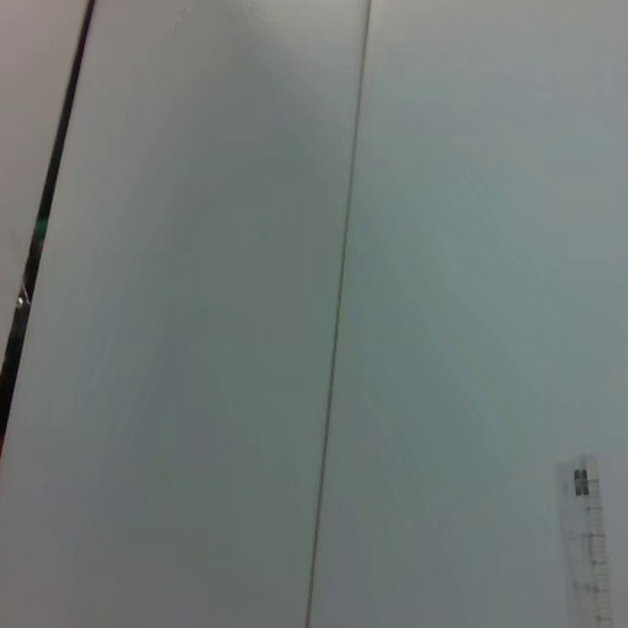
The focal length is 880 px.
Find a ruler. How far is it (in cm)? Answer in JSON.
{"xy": [592, 624], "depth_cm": 40.0}
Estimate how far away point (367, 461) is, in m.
0.511
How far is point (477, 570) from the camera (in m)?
0.445
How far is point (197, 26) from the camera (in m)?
0.745
